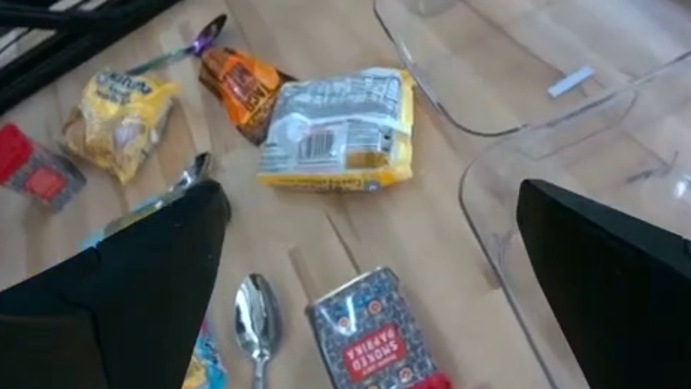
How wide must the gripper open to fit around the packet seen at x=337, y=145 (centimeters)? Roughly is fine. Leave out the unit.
12
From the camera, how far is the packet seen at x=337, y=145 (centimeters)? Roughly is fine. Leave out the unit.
39
